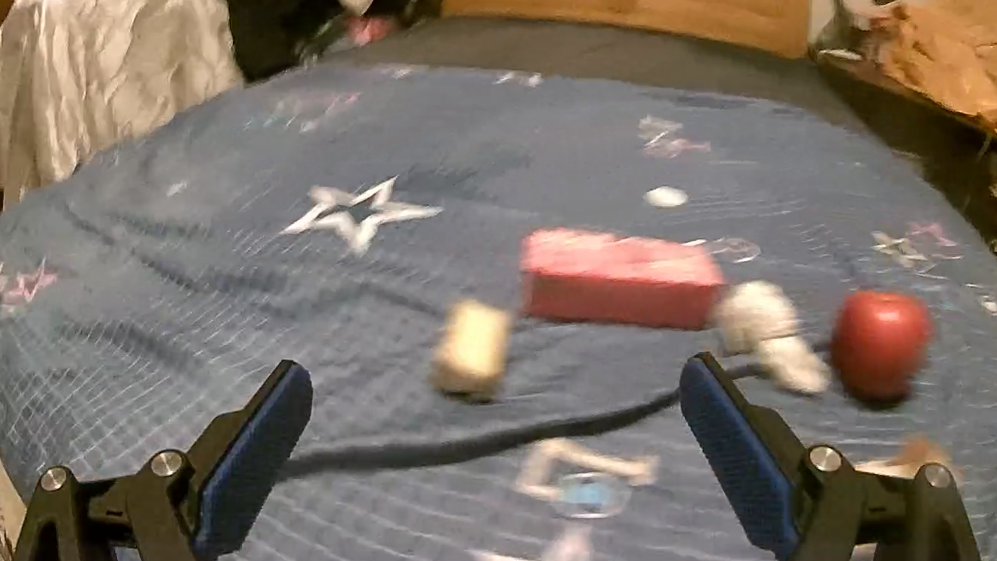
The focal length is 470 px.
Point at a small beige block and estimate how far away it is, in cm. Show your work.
Pixel: (471, 356)
Opposite edges: (438, 342), (506, 356)
Apparent size = sqrt((506 - 438)^2 + (356 - 342)^2) = 69 px
Actual size: about 3.9 cm
Distance from the camera = focal length * actual size / apparent size = 470 * 3.9 / 69 = 26.6 cm
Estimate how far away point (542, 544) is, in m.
0.170
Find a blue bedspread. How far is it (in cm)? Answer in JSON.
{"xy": [206, 224], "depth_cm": 40.1}
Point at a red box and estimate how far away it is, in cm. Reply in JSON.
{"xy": [618, 280], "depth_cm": 28.8}
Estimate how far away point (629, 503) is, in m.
0.189
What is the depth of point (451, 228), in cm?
40.4
